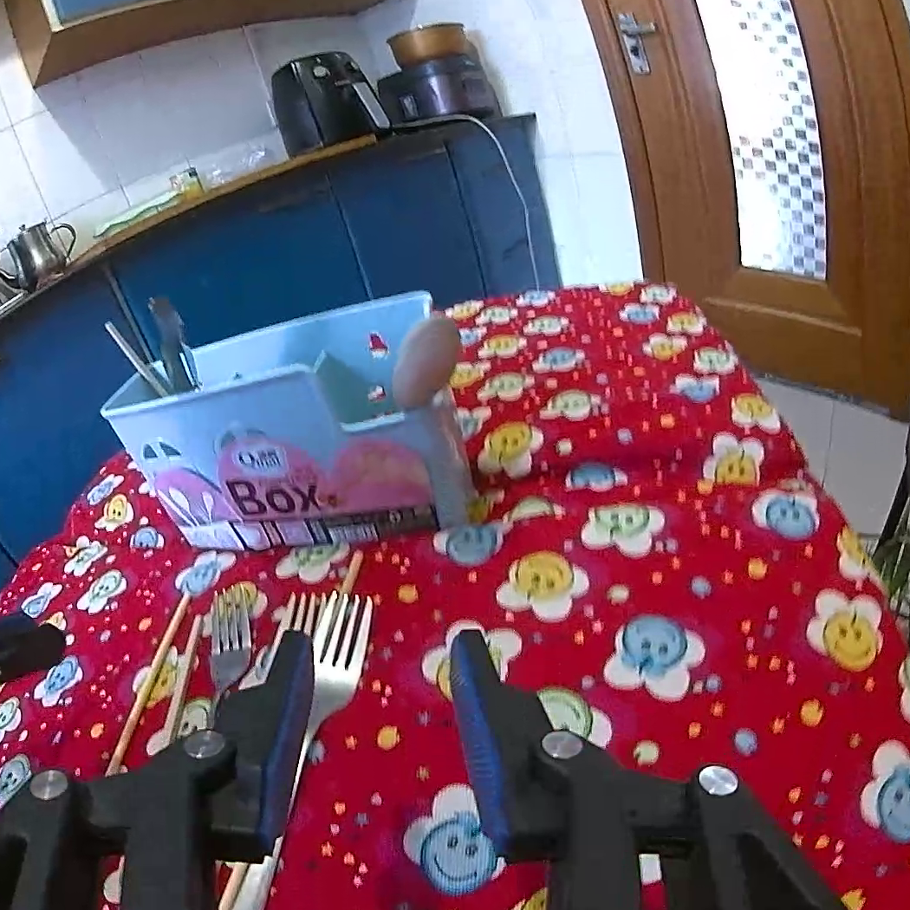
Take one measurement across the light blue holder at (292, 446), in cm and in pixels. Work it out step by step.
Physical size ≈ 12.6 cm
Edge pixels: (260, 330), (309, 544)
Apparent size = √((309 − 260)² + (544 − 330)²) = 220 px
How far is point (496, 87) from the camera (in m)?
1.179
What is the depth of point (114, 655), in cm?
27.7
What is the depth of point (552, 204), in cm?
135.5
